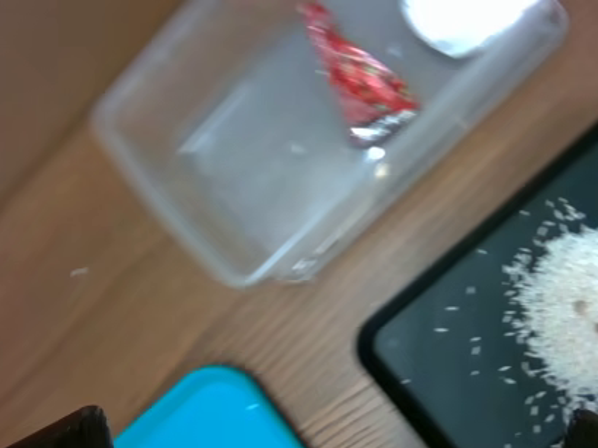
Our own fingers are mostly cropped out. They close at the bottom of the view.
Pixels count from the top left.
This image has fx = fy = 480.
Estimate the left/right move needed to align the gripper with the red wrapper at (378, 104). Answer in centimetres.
For the red wrapper at (378, 104): 3.3 centimetres right.
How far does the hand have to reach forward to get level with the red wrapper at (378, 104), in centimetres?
Estimated 33.0 centimetres.
